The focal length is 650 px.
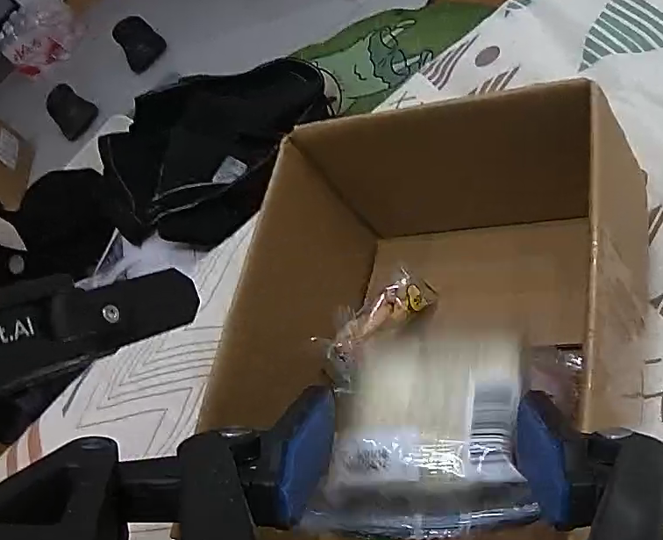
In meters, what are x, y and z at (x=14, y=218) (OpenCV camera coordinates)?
(-0.652, -0.098, 1.226)

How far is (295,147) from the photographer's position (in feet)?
1.056

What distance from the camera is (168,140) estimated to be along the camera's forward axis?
998mm

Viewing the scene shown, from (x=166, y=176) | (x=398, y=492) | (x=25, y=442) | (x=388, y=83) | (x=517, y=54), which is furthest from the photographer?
(x=388, y=83)

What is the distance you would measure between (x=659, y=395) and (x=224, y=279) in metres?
0.271

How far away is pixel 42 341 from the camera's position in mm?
134

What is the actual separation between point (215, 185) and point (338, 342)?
2.022 feet

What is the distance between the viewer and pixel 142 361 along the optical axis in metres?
0.419

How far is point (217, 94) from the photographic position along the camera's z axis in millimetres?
1044

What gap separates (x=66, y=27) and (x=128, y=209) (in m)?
1.329

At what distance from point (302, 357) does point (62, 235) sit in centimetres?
103.5

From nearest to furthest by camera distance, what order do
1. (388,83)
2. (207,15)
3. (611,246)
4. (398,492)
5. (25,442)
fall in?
(398,492), (611,246), (25,442), (388,83), (207,15)

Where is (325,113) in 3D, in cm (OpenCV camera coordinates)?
(-1.2, -25.3, 104.9)

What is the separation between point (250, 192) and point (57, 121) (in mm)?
1059

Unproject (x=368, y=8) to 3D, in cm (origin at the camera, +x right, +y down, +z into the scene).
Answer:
(6.9, -55.2, 130.9)

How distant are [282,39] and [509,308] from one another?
48.77 inches

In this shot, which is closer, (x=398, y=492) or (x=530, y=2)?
(x=398, y=492)

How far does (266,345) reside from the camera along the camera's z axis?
0.958 feet

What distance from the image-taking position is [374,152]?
0.311m

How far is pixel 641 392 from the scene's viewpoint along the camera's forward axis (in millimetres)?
241

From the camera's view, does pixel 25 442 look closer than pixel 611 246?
No

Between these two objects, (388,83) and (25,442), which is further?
(388,83)

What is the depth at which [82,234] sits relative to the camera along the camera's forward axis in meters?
1.209
